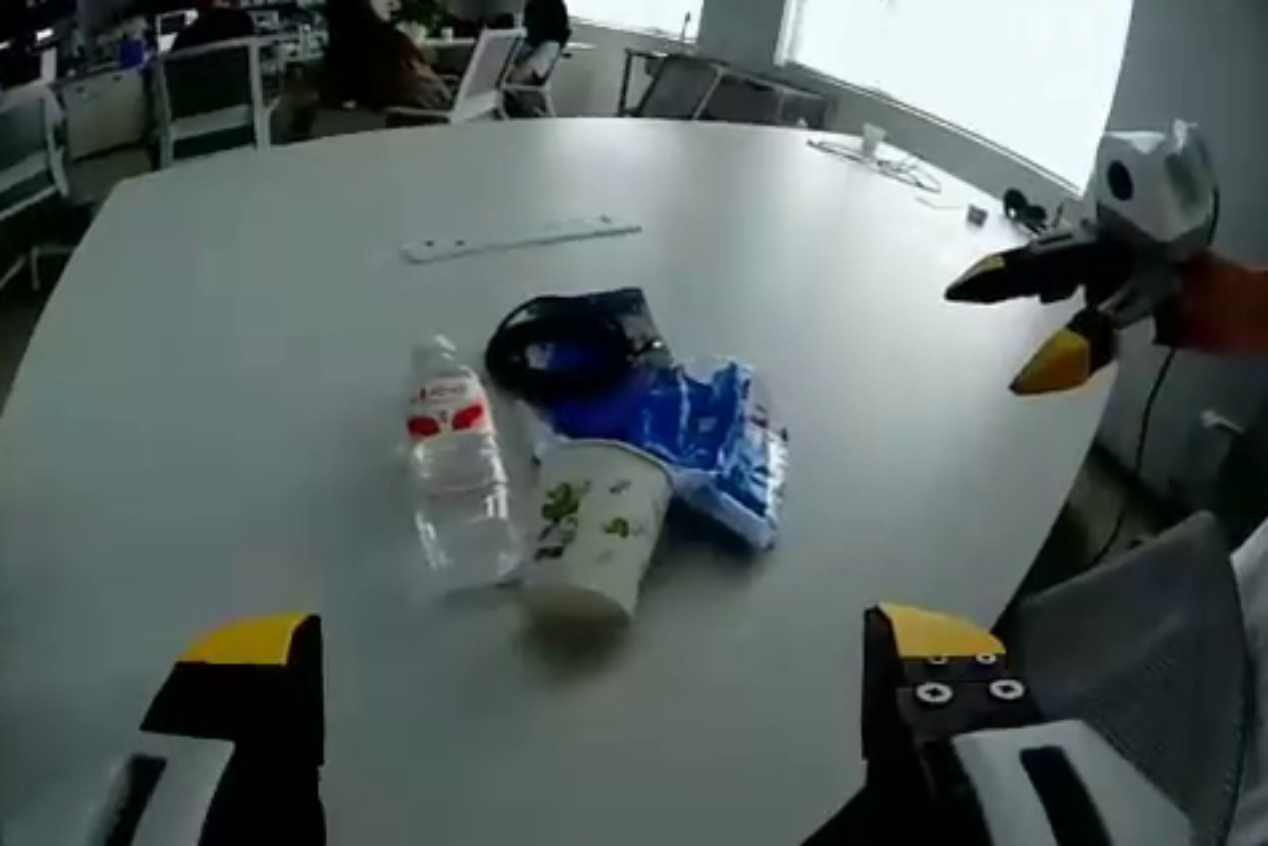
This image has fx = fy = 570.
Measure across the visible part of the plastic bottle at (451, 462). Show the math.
True size ≈ 5.1 cm
Endpoints: (410, 471), (502, 453)
Size in the image = √((502 − 410)² + (471 − 453)²) = 94 px
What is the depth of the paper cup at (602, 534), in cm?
27.3
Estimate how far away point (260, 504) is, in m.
0.296
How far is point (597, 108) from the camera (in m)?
3.629
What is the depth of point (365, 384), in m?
0.399
